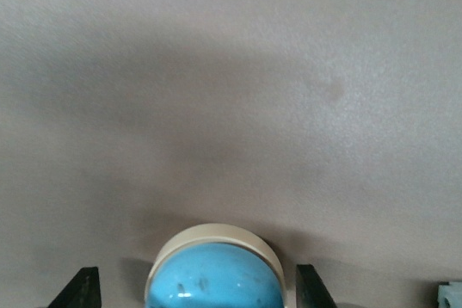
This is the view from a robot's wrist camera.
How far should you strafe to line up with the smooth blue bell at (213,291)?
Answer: right: 0.8 cm
